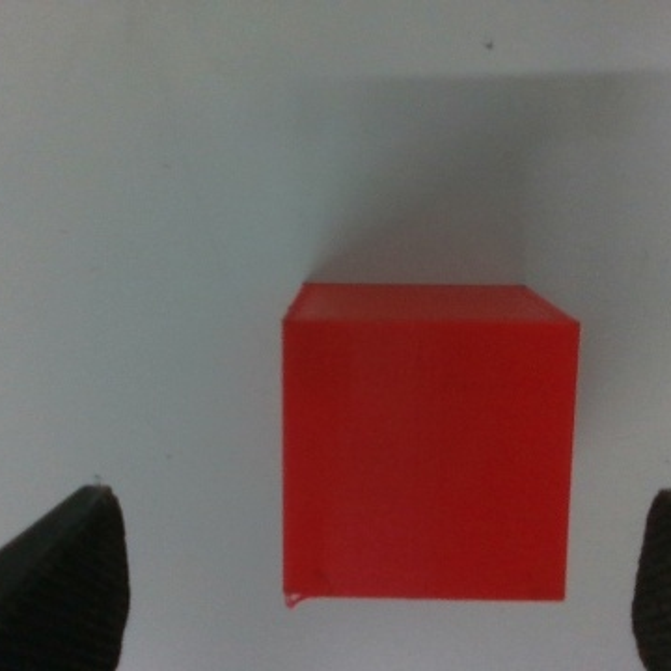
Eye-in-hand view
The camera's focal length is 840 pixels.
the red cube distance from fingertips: 31 mm.
